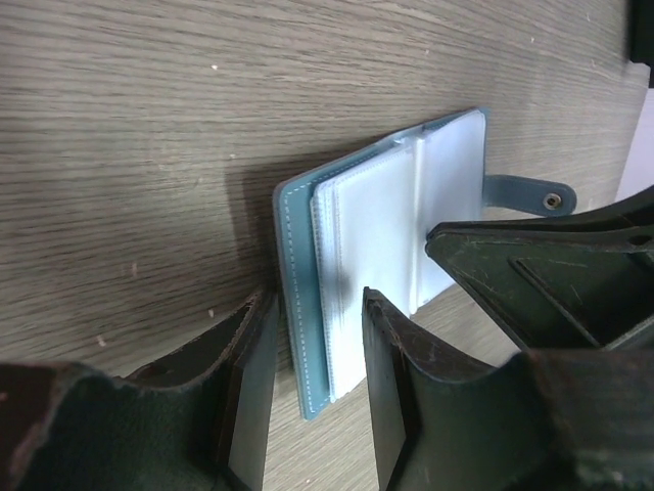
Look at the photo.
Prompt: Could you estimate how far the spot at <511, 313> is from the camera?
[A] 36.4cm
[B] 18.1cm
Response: B

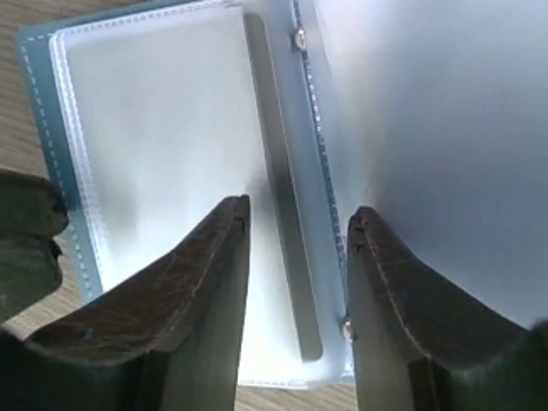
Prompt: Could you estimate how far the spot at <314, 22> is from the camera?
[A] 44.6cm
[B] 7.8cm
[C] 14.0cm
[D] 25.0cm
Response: C

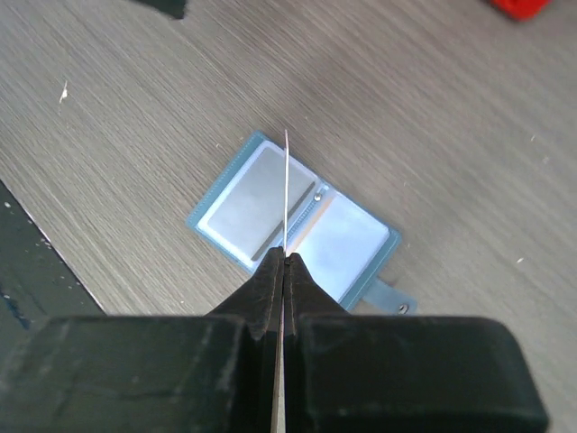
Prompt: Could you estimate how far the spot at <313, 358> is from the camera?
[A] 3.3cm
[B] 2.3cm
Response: A

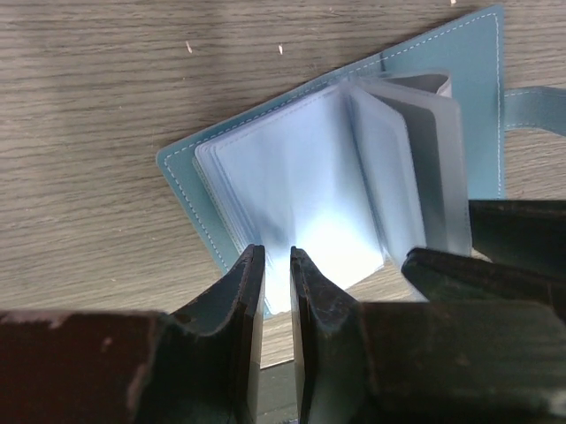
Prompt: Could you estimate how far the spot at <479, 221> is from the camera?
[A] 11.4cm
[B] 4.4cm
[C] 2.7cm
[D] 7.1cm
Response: A

